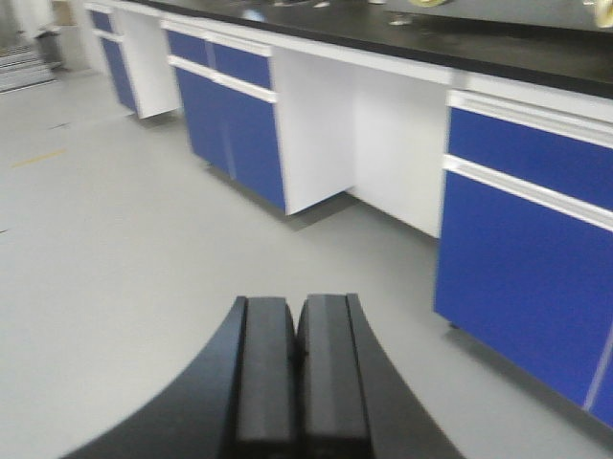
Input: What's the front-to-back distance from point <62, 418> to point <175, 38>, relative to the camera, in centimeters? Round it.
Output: 77cm
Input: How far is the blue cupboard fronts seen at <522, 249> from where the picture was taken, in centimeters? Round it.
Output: 95cm
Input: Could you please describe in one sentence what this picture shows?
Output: A dark gripper points out over a smooth grey floor towards a long row of blue and white cabinets beneath a dark countertop.
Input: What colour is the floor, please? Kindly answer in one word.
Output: Grey
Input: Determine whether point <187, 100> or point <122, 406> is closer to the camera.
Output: Point <122, 406>
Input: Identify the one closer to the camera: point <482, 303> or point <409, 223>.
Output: Point <482, 303>
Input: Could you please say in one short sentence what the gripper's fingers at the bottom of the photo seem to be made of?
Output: They seem to be made of dark plastic or rubber.
